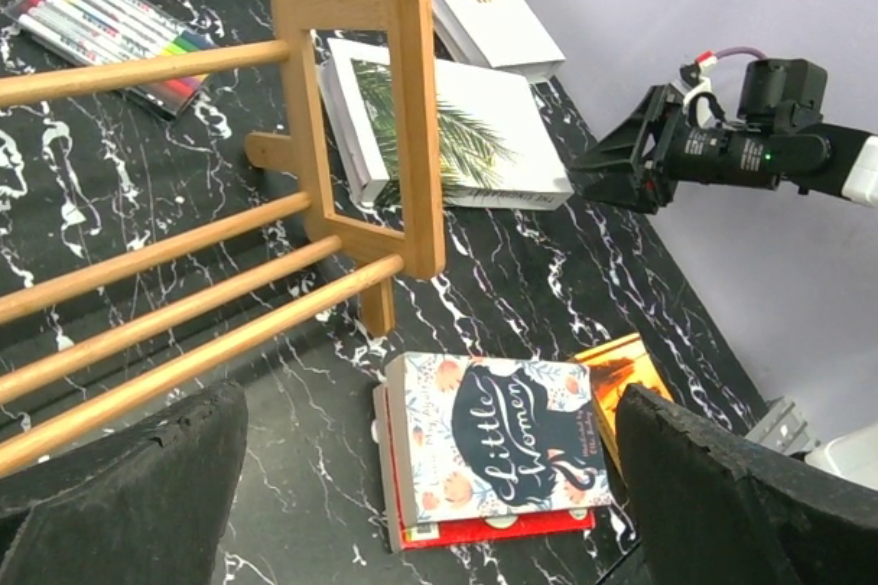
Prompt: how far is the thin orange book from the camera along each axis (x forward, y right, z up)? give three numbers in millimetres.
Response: (664, 191, -55)

